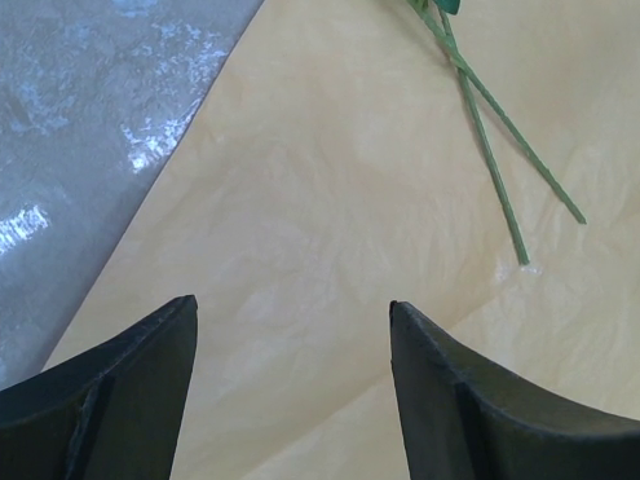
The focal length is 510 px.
* **viewer distance to the point at column 160, row 76:** 28.7 centimeters
* **viewer distance to the point at column 87, row 61:** 27.2 centimeters
* **viewer distance to the point at column 632, row 115:** 43.6 centimeters
* **viewer distance to the point at column 295, row 45:** 31.4 centimeters
